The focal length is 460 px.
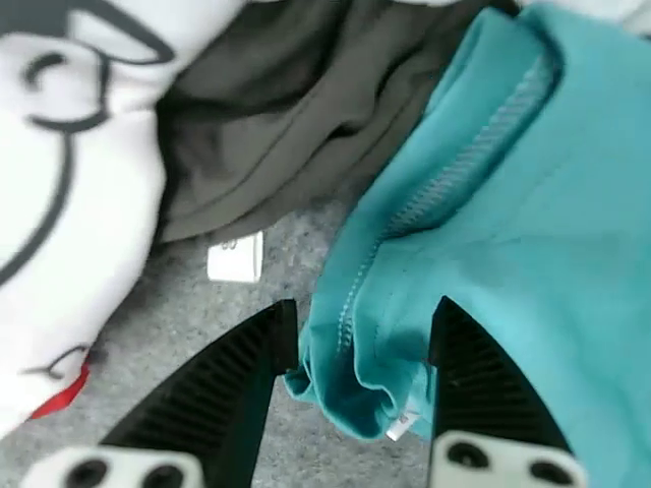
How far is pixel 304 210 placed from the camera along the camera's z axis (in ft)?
0.436

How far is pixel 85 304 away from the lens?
99 mm

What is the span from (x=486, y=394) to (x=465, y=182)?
0.049 meters

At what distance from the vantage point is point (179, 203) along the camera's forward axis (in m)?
0.100

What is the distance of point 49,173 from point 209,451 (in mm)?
56

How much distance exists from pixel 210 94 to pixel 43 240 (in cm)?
4.4

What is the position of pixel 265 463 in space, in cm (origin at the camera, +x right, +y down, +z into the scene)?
(-2.0, 9.4, 19.4)

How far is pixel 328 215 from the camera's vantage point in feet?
0.439

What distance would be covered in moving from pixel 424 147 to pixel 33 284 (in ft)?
0.273

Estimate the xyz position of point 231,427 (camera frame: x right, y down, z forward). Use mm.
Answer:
(-15, 34, 84)

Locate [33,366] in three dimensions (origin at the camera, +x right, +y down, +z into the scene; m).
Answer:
(-0.062, 0.028, 0.102)

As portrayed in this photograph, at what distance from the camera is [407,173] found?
0.343 ft

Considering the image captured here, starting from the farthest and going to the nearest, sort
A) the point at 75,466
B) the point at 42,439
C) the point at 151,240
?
1. the point at 42,439
2. the point at 151,240
3. the point at 75,466

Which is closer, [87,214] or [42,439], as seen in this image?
[87,214]

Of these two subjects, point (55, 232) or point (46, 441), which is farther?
point (46, 441)

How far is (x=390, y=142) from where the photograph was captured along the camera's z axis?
0.094 metres

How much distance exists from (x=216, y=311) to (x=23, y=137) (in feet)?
0.277

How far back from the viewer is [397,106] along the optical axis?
3.53 inches

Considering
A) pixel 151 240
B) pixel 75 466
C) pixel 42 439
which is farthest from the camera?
pixel 42 439

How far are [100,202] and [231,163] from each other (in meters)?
0.026

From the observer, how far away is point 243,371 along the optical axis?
99 mm

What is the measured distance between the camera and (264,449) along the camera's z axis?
7.45 inches
